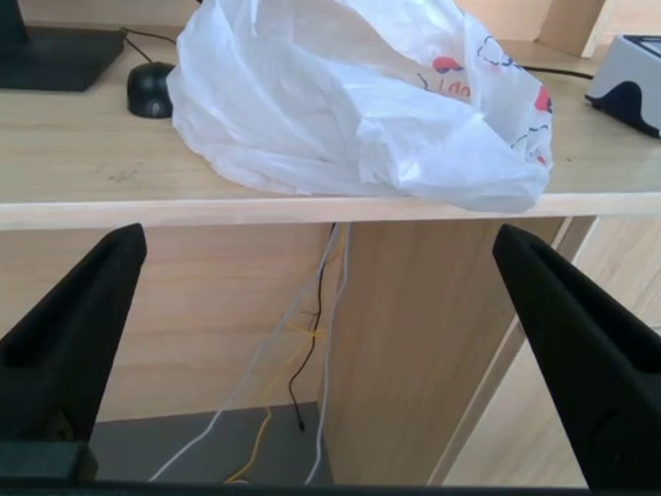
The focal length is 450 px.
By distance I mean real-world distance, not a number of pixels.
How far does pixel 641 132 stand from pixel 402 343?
36.2 centimetres

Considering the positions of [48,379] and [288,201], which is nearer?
[48,379]

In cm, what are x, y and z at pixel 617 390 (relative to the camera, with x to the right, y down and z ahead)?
(5.2, 2.6, 8.7)

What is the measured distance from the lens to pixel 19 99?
0.361m

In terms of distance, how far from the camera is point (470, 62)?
41.4 cm

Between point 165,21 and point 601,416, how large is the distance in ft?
2.163

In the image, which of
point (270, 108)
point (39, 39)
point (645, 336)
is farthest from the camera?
point (39, 39)

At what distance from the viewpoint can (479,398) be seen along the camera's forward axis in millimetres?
490

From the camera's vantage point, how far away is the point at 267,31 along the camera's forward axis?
26.7cm

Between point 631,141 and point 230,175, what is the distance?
37.7cm

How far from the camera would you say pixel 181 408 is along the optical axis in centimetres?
102.7

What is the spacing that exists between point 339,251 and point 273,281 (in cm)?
15.1

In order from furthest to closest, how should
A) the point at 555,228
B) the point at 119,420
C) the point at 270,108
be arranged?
the point at 119,420
the point at 555,228
the point at 270,108

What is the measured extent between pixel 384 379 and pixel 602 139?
44.3cm

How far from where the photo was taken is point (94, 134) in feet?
1.077

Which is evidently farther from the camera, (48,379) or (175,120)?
(175,120)

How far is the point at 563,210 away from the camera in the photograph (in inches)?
14.16

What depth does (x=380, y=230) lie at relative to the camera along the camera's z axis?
680 millimetres

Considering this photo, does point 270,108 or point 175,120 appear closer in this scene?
point 270,108

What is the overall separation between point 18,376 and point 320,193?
0.764ft

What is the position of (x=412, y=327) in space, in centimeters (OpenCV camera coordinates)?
(10.6, 10.6, 61.3)

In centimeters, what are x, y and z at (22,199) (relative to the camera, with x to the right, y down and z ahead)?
(-18.4, -2.9, 25.3)

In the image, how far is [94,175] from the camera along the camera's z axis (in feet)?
0.928
